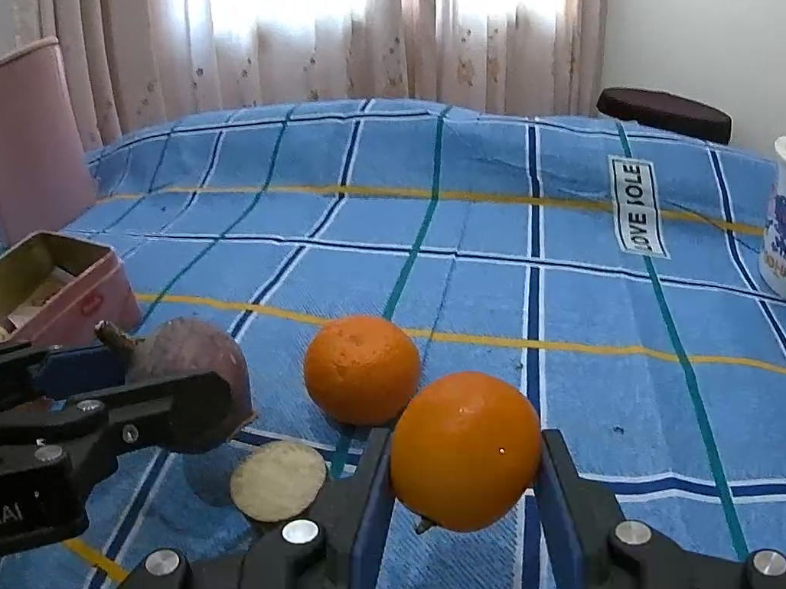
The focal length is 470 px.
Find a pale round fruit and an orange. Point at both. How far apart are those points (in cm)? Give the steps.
Pale round fruit: pixel (279, 479), depth ≈ 13.5 cm
Orange: pixel (466, 441), depth ≈ 10.0 cm
Offset in the image plane ≈ 6.3 cm
Depth offset = 13.5 − 10.0 = 3.5 cm
Total distance = √(offset in the image plane² + depth offset²) = √(6.3² + 3.5²) = 7.2 cm
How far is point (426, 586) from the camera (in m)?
0.134
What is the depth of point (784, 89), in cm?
163.7
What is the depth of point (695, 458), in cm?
16.7
